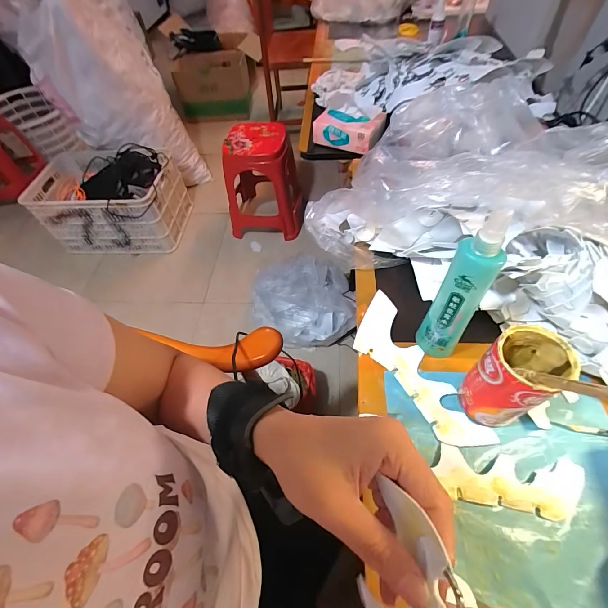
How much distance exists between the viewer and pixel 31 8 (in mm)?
980

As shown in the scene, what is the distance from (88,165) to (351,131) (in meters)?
1.28

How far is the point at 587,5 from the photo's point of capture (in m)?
0.68

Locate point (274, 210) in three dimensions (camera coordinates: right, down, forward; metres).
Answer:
(-0.157, -0.501, 1.727)

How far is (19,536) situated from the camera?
16.1 cm

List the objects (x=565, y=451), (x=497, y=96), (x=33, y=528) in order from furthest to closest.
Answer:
(x=497, y=96) > (x=565, y=451) > (x=33, y=528)

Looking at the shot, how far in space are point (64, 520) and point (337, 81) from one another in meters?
0.92

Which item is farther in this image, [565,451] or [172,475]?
[565,451]

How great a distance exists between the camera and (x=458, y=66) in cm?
63.5

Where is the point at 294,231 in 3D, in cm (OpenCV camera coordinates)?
(-4.8, -37.3, 167.1)

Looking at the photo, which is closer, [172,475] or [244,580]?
[172,475]

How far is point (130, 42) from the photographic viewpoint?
1.21 metres

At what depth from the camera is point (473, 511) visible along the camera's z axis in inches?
12.78

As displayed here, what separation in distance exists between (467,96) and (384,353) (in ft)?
1.33

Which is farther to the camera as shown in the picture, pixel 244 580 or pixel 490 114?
pixel 490 114

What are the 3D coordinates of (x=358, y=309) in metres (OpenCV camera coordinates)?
(0.081, 0.008, 0.481)

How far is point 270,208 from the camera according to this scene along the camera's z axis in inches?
68.20

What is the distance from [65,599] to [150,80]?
1.67 m

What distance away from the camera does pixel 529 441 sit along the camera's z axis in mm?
358

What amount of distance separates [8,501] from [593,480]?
0.48 metres

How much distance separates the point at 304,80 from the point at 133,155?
1301 mm

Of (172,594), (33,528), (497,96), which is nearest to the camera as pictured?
(33,528)

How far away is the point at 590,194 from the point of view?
13.45 inches
